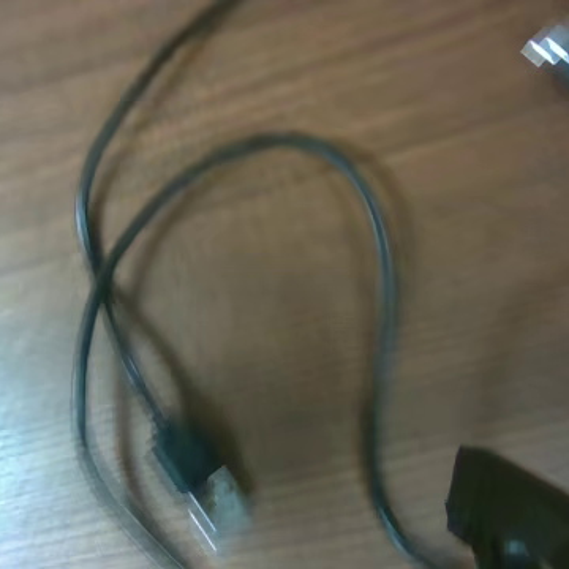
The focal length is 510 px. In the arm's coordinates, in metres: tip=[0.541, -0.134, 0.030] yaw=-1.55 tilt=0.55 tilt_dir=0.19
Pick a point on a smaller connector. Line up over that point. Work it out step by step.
Smaller connector: pixel (198, 473)
Spot straight below the gripper: (230, 437)
Error right in the image ≈ -0.007 m
Error up in the image ≈ -0.008 m
Image right, in the arm's axes = (cos(yaw), sin(yaw)) = (cos(-1.55), sin(-1.55)) = (0.021, -1.000)
Image up, in the arm's axes = (-sin(yaw), cos(yaw)) = (1.000, 0.021)
Move = error right × image right + error up × image up = -0.007 × (0.021, -1.000) + (-0.008) × (1.000, 0.021) = (-0.008, 0.007) m
New position = tip + move = (0.541, -0.134) + (-0.008, 0.007) = (0.533, -0.127) m
Length of the move = √((-0.008)² + 0.007²) = 0.011 m
Lined up to begin with (within 0.02 m)? 0.011 < 0.02, so yes
